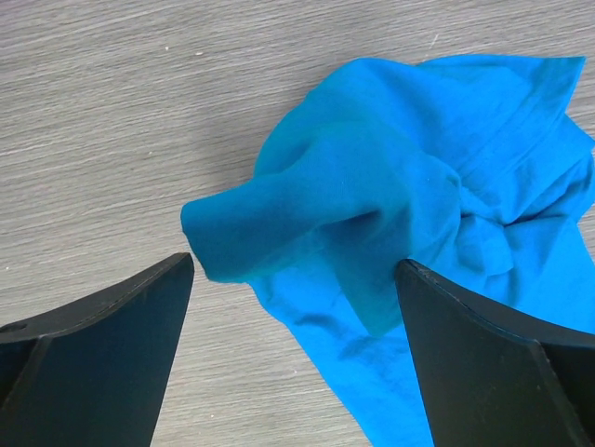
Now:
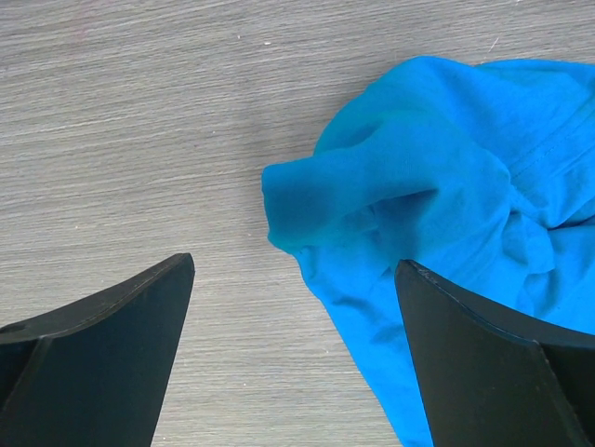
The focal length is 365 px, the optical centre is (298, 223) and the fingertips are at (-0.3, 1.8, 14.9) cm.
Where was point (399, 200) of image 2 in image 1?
[341, 223]
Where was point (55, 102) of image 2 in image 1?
out of view
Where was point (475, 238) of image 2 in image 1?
[425, 253]
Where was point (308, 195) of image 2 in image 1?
[236, 232]
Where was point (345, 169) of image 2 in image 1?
[275, 197]
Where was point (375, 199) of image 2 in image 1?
[313, 226]
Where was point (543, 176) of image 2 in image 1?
[494, 174]
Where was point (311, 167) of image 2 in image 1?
[237, 200]
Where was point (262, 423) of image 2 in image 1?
out of view
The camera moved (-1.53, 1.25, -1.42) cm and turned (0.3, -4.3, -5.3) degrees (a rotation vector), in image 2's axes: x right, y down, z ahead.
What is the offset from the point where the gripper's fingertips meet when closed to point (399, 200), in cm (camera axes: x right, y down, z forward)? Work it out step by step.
Same point in image 1: (341, 223)
Lens distortion: small
Without the rotation = (341, 223) rotated by (-0.3, 4.3, 5.3) degrees = (369, 230)
Disparity in x = 369 − 399 = -30 px
Pixels from centre = 369 − 298 = 71 px
Depth = (focal length × move right − pixels from centre × move ahead) / disparity = (365 × (-1.53) − 71 × (-1.42)) / (-30) = (-558.45 − (-100.82)) / (-30) = -457.63 / (-30) = 15.3 cm
Right of the camera = (x − centre x) × depth / focal length = (399 − 298) × 15.3 / 365 = 4.2 cm
Down from the camera = (y − centre y) × depth / focal length = (200 − 223) × 15.3 / 365 = -1.0 cm
From the fingertips = (right, down, depth) − fingertips = (4.2, -1.0, 15.3) − (-0.3, 1.8, 14.9) = (4.5, -2.8, 0.4) cm
Between the fingers? no
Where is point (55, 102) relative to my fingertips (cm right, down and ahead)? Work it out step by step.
Same point in image 1: out of view, so can't triangulate
Depth ≈ 28.3 cm
Right of the camera ≈ -19.1 cm
Down from the camera ≈ -9.4 cm
From the fingertips = (right, down, depth) − fingertips = (-19.1, -9.4, 28.3) − (-0.3, 1.8, 14.9) = (-18.8, -11.2, 13.4) cm
Between the fingers? no
